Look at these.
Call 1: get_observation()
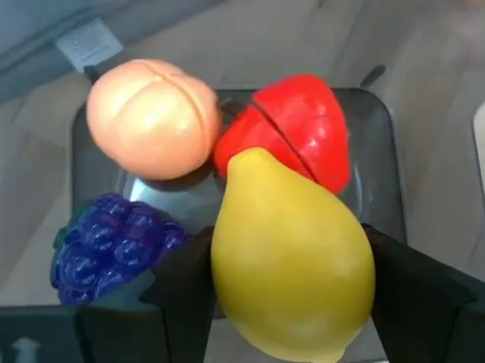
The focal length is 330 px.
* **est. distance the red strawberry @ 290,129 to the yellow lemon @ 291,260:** 6.4 cm
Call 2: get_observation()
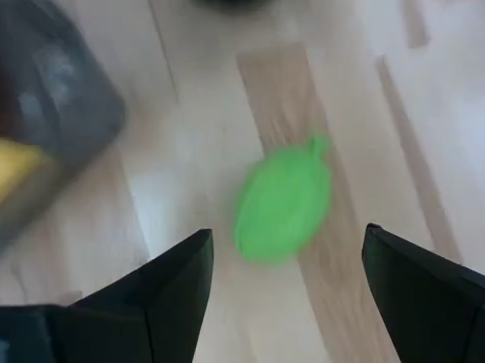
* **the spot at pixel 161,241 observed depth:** 20.3 cm
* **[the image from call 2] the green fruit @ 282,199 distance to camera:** 16.0 cm
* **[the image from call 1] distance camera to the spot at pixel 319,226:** 7.7 cm
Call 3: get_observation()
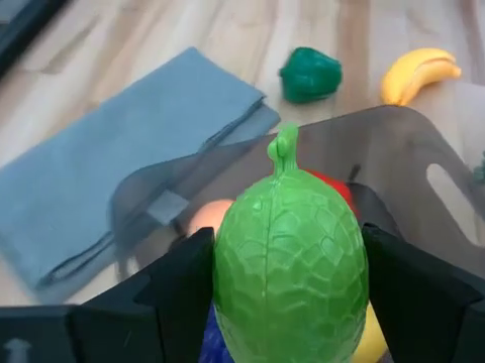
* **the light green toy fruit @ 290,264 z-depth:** 7.7 cm
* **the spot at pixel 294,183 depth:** 9.0 cm
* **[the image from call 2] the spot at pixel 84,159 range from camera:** 19.1 cm
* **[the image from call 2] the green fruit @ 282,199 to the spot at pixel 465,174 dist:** 14.1 cm
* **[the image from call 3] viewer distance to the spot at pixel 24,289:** 22.6 cm
